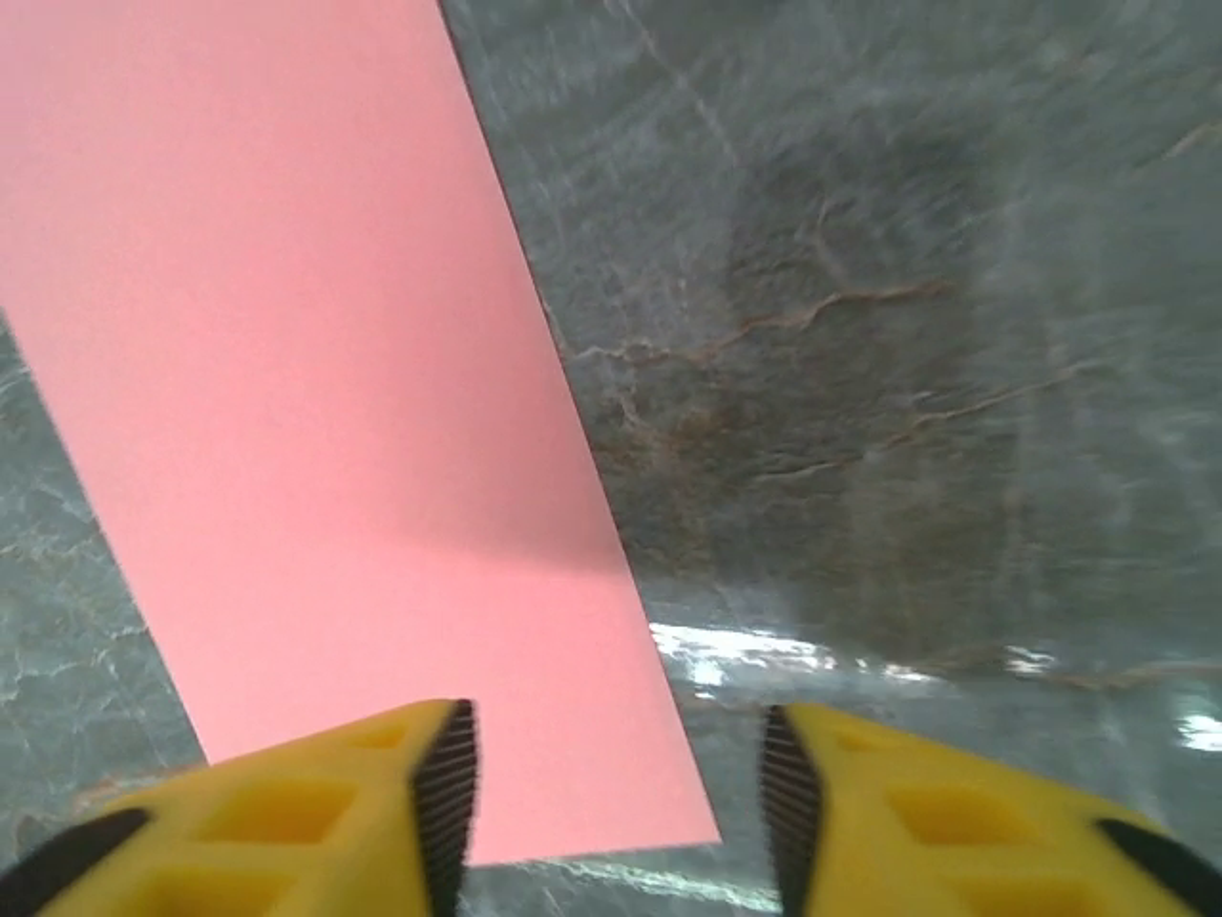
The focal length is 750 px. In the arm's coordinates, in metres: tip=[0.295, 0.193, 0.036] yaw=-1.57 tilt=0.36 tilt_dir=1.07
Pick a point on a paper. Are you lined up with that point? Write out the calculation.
Paper: at (270, 300)
Where the gripper would land: (667, 643)
Offset right in the picture: about -0.065 m
Offset up in the picture: about 0.050 m
Picture right, in the arm's axes = (cos(yaw), sin(yaw)) = (cos(-1.57), sin(-1.57)) = (0.001, -1.000)
Picture up, in the arm's axes = (-sin(yaw), cos(yaw)) = (1.000, 0.001)
Move = offset right * picture right + offset up * picture up = -0.065 * (0.001, -1.000) + 0.050 * (1.000, 0.001) = (0.050, 0.065) m
Target = tip + move = (0.295, 0.193) + (0.050, 0.065) = (0.345, 0.258) m
Distance to move = sqrt(0.050^2 + 0.065^2) = 0.082 m
Lined up (within 0.02 m)? 0.082 >= 0.02, so no
